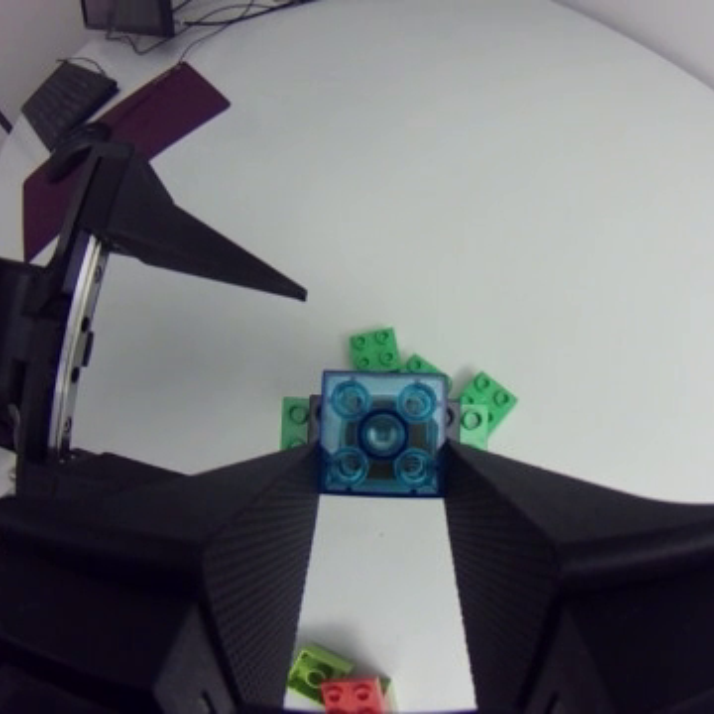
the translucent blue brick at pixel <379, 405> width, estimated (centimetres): 3
